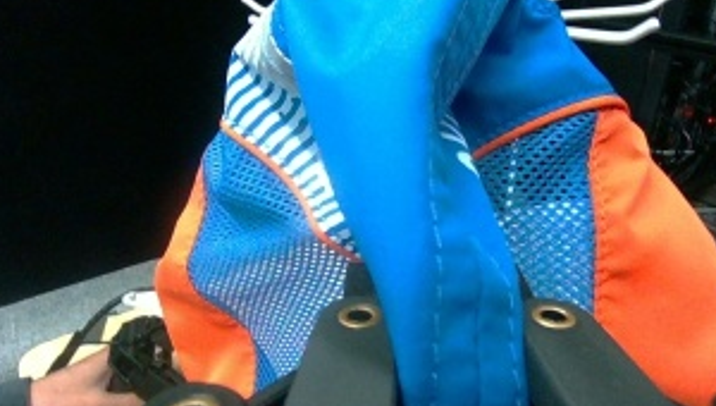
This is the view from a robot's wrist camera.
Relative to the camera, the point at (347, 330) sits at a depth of seven centimetres.
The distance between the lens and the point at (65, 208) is one hundred forty-one centimetres.
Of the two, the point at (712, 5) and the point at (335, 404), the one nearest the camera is the point at (335, 404).
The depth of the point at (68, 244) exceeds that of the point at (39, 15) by thirty centimetres.
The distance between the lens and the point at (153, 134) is one hundred forty-one centimetres.
